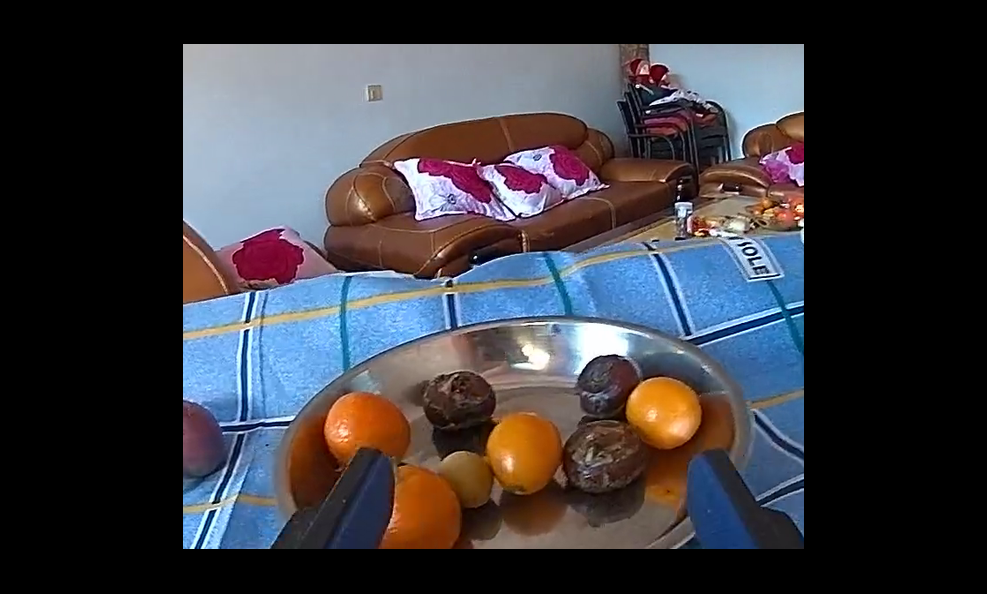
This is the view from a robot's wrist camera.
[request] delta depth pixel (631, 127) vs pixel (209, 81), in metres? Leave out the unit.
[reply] 1.83
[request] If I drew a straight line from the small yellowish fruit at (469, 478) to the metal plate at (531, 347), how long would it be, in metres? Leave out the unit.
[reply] 0.14
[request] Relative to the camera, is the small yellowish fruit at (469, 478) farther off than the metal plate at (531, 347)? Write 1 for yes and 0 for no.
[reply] 0
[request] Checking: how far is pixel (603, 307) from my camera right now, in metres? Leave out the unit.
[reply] 0.37
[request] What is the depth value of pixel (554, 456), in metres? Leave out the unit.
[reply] 0.24
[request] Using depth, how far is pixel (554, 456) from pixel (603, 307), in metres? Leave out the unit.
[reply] 0.15
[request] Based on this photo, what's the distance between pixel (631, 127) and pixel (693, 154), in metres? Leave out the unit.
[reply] 0.60
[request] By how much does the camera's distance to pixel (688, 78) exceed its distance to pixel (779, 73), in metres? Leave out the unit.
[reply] 0.53
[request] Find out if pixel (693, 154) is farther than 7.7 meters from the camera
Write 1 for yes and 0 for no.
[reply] 0
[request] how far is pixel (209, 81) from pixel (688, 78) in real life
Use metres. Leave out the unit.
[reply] 3.51
